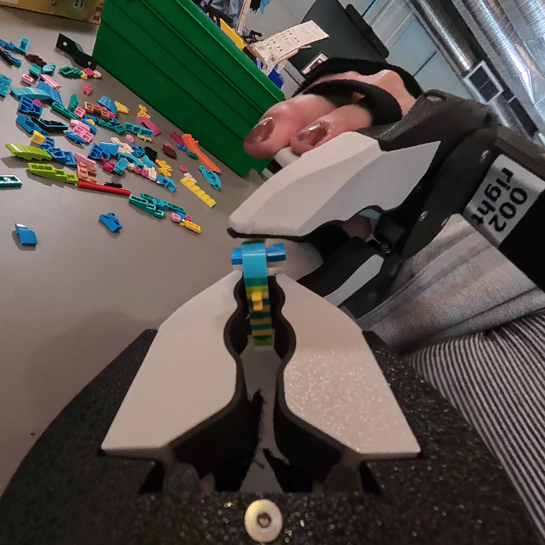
estimated depth of the point at column 255, row 88	481 millimeters
closer to camera (the point at column 76, row 110 vs the point at column 330, row 452)	the point at column 330, row 452
camera-to-point at column 444, row 448 distance	63 millimeters
distance from camera to the point at column 341, row 411	69 millimeters
the point at column 412, row 326-the point at column 301, row 461 closer to camera	the point at column 301, row 461
